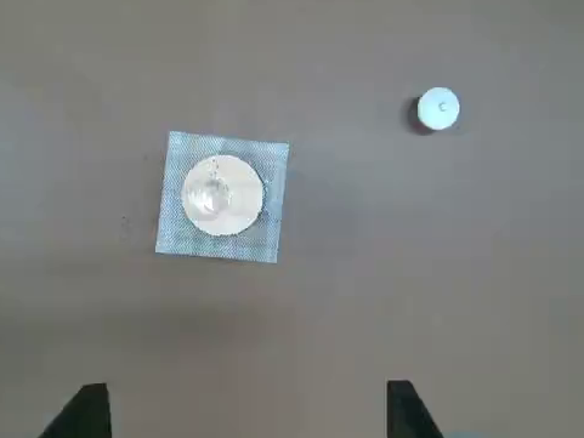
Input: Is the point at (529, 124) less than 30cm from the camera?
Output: No
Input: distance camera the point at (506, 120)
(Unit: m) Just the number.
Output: 0.615
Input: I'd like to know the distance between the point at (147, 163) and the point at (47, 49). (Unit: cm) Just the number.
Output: 19.3
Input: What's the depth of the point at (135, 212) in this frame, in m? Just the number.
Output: 0.603
